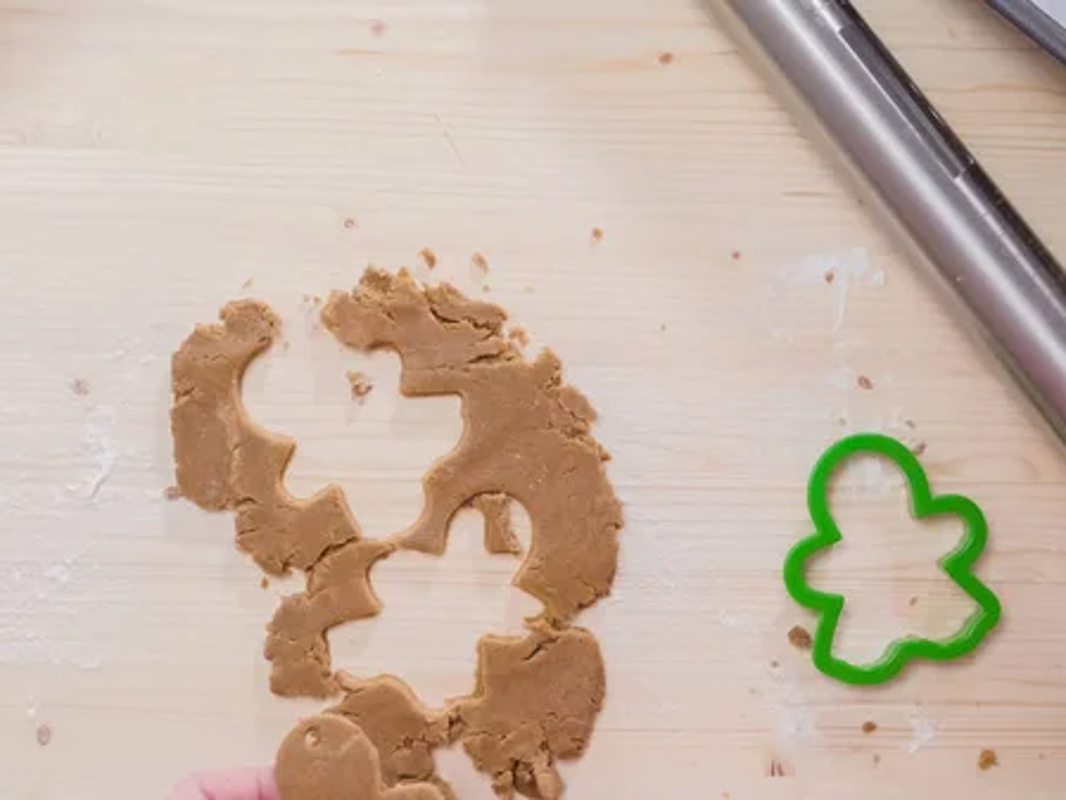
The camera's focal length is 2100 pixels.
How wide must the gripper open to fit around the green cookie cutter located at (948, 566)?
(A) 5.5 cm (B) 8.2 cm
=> (B) 8.2 cm
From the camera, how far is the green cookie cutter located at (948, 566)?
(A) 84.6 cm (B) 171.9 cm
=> (A) 84.6 cm
